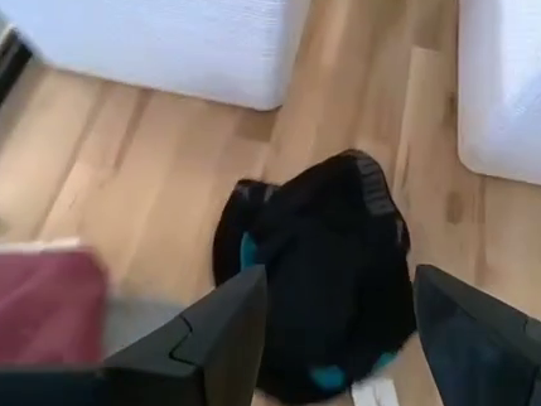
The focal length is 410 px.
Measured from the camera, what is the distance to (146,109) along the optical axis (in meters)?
0.44

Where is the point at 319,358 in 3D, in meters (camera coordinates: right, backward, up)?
(0.038, -0.310, -0.120)

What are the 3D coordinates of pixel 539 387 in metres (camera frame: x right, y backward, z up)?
(0.039, -0.055, -0.027)

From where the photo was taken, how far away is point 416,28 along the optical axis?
0.48 m

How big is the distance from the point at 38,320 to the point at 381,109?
0.36m

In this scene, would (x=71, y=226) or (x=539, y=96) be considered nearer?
(x=539, y=96)

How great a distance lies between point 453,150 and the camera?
41.7 cm

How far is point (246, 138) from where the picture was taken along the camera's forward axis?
0.42 metres

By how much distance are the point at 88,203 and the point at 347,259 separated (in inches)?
9.63

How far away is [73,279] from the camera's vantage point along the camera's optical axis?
0.973 feet

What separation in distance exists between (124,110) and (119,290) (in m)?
0.19

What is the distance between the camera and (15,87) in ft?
1.46

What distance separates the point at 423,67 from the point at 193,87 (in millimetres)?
259

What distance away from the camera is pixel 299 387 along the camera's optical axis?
316 mm

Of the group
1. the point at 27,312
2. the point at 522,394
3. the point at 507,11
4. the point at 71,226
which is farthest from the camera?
the point at 71,226

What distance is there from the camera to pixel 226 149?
418 millimetres

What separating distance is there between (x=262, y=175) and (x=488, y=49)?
0.24 metres

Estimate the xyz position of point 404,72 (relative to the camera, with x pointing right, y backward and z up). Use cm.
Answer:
(15.3, -45.8, 14.9)

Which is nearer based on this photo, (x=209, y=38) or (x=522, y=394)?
(x=522, y=394)

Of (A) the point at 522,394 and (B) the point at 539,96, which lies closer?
(A) the point at 522,394

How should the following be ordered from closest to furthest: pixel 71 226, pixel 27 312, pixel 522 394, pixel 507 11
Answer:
pixel 522 394, pixel 27 312, pixel 507 11, pixel 71 226

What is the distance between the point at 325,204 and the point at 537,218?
0.746 feet

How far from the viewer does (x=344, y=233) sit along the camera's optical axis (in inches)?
12.93
